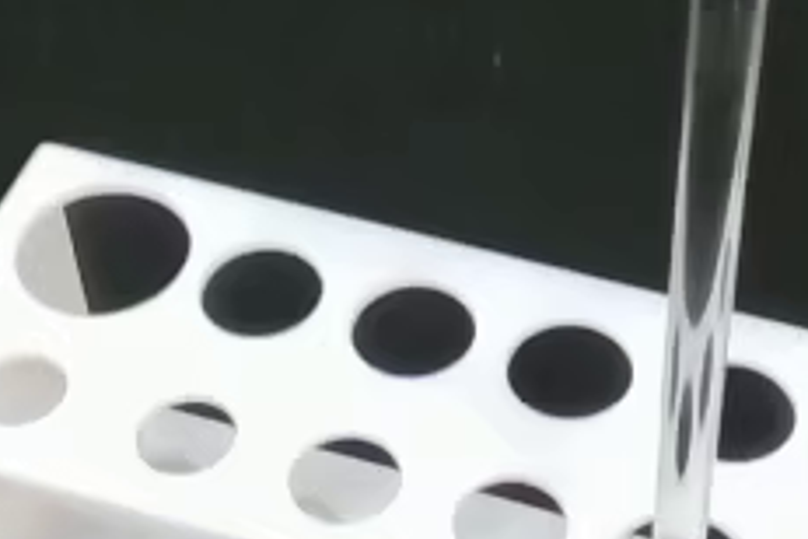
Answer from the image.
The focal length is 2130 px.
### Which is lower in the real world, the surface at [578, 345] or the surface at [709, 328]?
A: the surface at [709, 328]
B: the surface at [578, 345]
B

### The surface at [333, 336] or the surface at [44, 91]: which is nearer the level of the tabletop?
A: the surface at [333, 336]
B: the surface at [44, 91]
B

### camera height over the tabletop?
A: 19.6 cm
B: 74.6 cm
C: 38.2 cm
C

